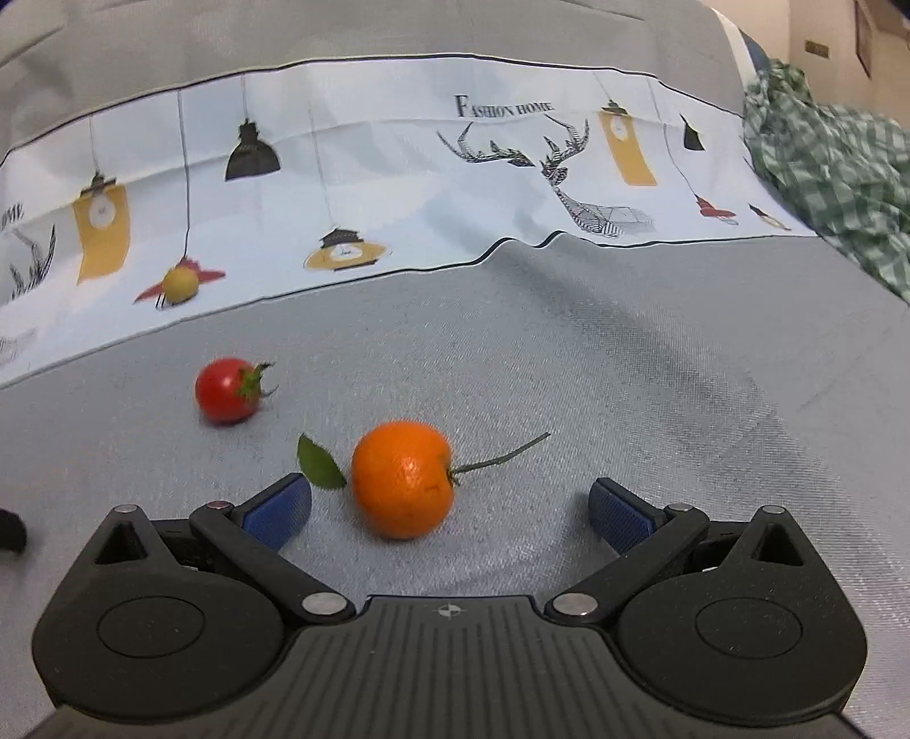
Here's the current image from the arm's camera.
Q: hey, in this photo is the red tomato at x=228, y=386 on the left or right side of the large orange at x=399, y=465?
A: Left.
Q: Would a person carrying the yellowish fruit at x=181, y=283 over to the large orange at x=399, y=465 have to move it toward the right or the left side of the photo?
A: Right.
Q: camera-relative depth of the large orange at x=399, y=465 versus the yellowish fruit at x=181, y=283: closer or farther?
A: Closer.
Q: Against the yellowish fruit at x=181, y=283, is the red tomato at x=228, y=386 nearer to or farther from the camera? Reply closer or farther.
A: Closer.
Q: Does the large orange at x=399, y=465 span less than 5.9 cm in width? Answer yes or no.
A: Yes.
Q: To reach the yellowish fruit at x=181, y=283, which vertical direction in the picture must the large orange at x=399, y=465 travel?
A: Up.
